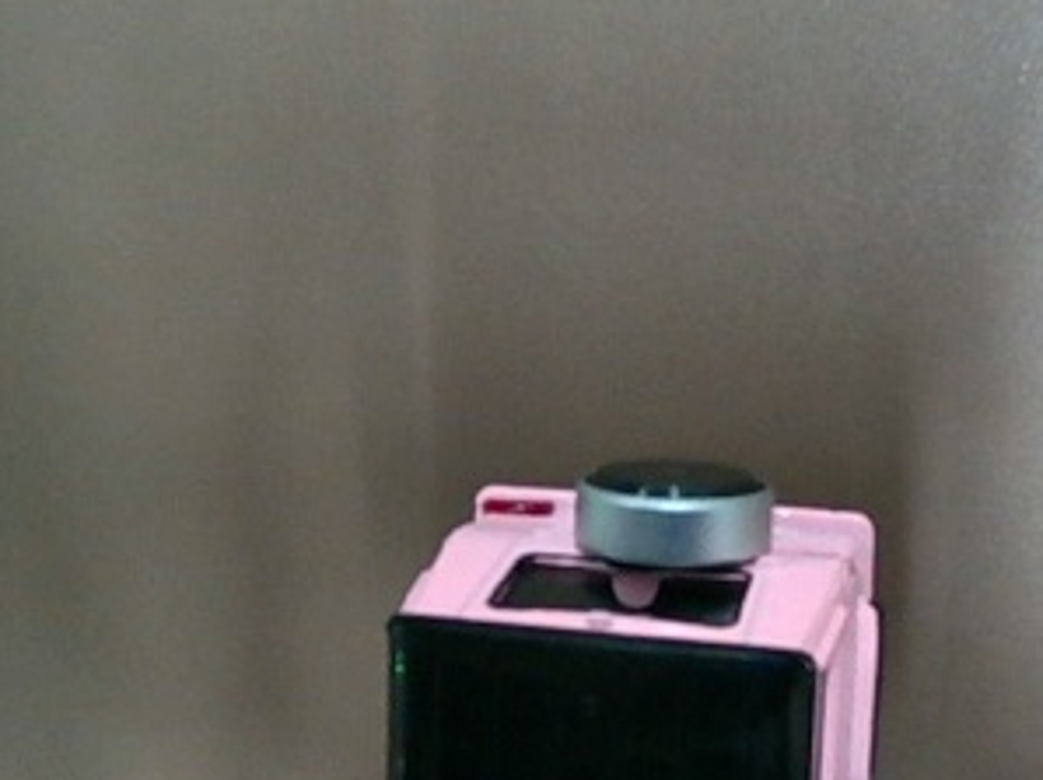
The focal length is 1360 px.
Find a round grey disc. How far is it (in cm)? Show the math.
Pixel: (670, 508)
Edges: (575, 515), (771, 515)
Size in pixels = 771 - 575 = 196 px
Real size ≈ 2.0 cm
Depth = focal length * real size / size in pixels = 1360 * 2.0 / 196 = 13.9 cm
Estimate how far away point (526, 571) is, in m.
0.139
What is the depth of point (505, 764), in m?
0.127
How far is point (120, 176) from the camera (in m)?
0.181
